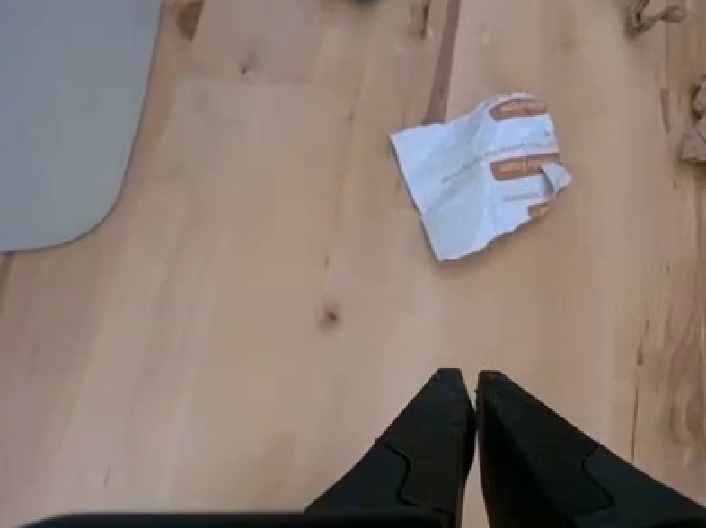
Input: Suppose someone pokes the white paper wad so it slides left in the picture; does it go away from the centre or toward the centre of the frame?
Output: toward the centre
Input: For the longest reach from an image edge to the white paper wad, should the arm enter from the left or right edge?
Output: left
